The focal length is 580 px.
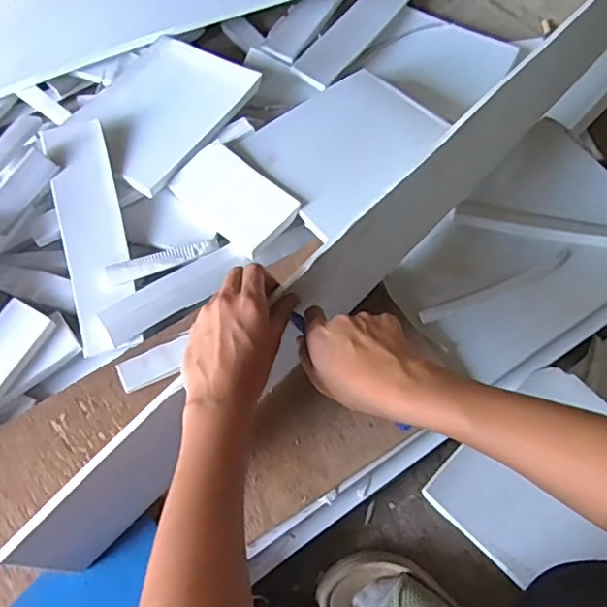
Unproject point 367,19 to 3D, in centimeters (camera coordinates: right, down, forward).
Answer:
(8.9, -39.3, 81.4)

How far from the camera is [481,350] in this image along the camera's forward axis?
1.987 ft

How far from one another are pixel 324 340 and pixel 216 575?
0.19 meters

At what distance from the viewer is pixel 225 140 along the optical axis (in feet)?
2.24

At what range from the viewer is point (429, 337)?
59.9 cm

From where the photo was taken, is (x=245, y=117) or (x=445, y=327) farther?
(x=245, y=117)

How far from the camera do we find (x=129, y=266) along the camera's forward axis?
0.61 m

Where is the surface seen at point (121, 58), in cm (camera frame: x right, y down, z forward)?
(-24.7, -33.2, 78.2)

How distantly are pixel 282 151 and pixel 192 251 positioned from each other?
161 mm

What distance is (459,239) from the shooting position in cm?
64.0

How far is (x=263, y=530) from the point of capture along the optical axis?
53.3 centimetres

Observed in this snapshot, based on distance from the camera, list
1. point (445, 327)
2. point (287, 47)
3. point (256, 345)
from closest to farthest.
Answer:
point (256, 345) → point (445, 327) → point (287, 47)

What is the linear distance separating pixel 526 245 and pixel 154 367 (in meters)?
0.42

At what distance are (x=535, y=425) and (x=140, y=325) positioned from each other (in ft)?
1.34

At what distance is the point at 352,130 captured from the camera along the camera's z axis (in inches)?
27.35

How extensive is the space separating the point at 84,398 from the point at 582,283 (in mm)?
539

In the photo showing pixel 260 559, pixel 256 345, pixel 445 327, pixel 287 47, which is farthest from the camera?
pixel 287 47

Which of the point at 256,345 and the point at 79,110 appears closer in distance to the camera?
the point at 256,345

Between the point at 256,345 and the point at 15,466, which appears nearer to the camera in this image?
the point at 256,345

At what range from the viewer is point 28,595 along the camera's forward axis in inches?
19.79

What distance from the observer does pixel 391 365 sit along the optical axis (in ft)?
1.29

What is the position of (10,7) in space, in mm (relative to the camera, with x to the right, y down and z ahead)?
(-409, -412, 799)

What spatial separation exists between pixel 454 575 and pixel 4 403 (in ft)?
1.61
